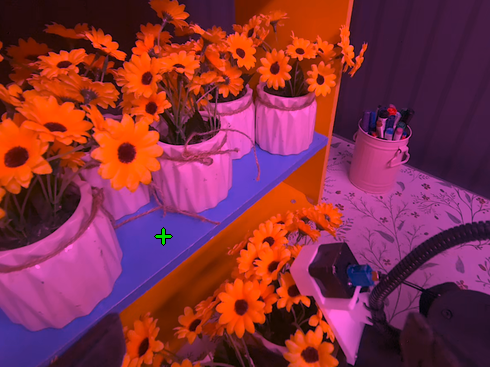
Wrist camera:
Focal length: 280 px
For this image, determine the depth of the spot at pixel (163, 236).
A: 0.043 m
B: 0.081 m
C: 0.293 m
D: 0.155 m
C
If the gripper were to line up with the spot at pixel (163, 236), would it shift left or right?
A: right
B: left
B
